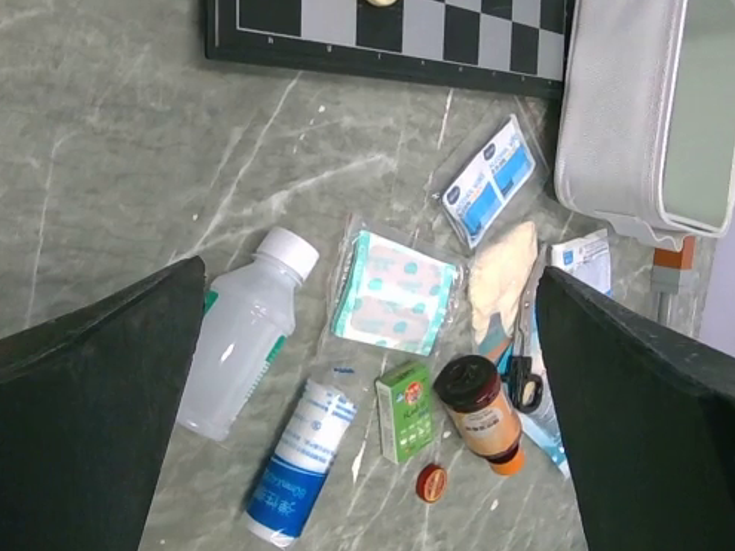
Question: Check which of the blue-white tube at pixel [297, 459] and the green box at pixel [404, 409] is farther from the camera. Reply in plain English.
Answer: Ranking the blue-white tube at pixel [297, 459] and the green box at pixel [404, 409] by depth, the farther comes out as the green box.

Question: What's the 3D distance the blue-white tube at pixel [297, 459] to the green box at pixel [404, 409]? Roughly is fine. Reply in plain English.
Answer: The actual distance between the blue-white tube at pixel [297, 459] and the green box at pixel [404, 409] is close to 9 cm.

